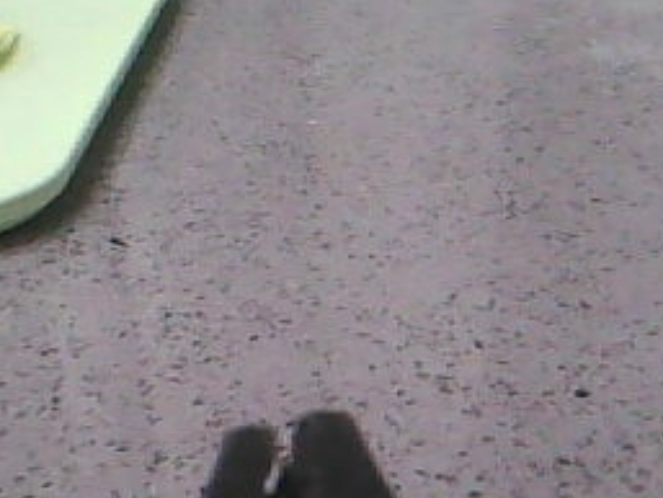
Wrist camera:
Query: Estimate depth: the spot at pixel (166, 370).
A: 11 inches
B: 6 inches
Result: A
Query: Estimate depth: the spot at pixel (174, 256).
A: 13 inches
B: 46 inches
C: 24 inches
D: 87 inches
Result: A
Query: Estimate depth: the spot at pixel (150, 241).
A: 13 inches
B: 7 inches
C: 23 inches
D: 42 inches
Result: A
Query: Estimate depth: the spot at pixel (163, 434).
A: 10 inches
B: 16 inches
Result: A
Query: Estimate depth: the spot at pixel (313, 70).
A: 31 inches
B: 17 inches
Result: B
